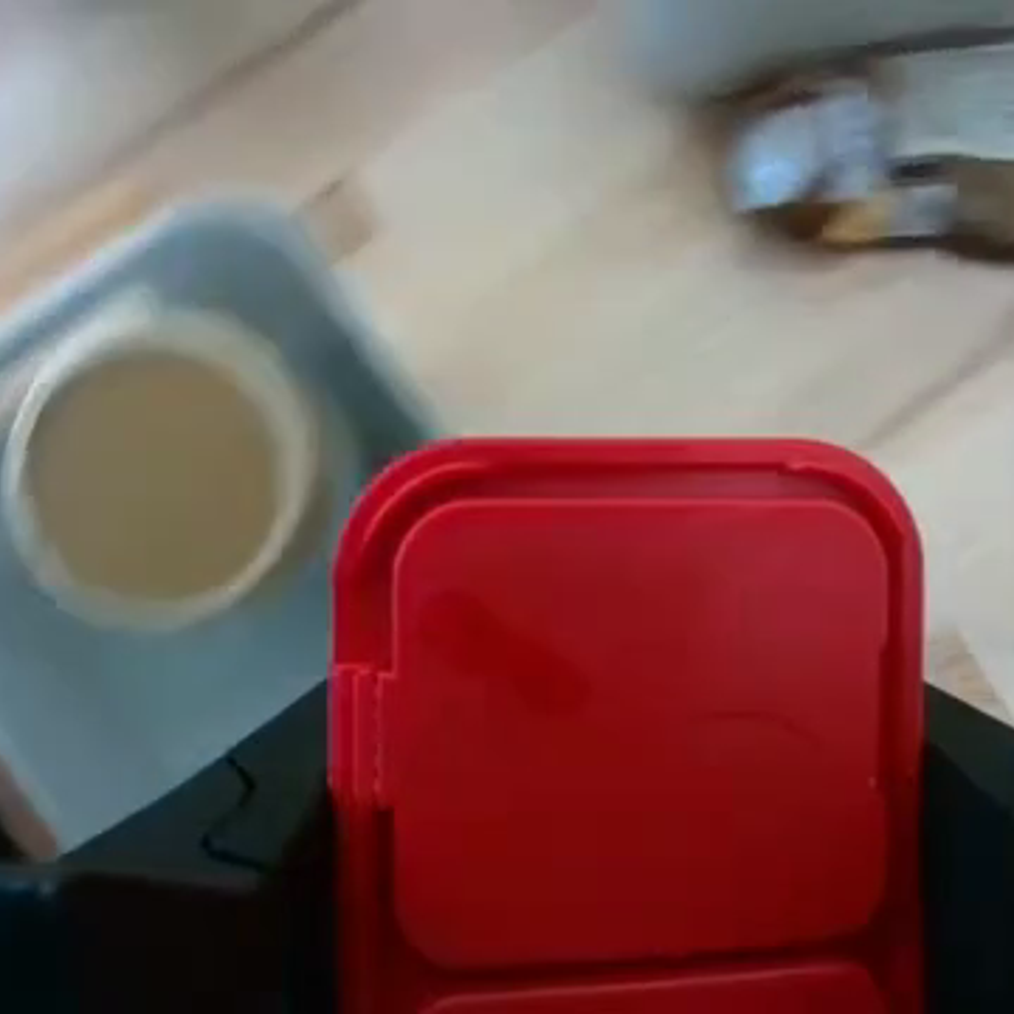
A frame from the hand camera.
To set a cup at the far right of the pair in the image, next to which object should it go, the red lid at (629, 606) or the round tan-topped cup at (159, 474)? the red lid
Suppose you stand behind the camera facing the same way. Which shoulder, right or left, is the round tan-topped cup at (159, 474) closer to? left
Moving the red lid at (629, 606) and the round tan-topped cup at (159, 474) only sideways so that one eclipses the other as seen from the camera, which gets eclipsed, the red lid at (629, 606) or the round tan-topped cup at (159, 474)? the round tan-topped cup
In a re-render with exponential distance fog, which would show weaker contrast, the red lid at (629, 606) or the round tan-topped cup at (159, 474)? the round tan-topped cup
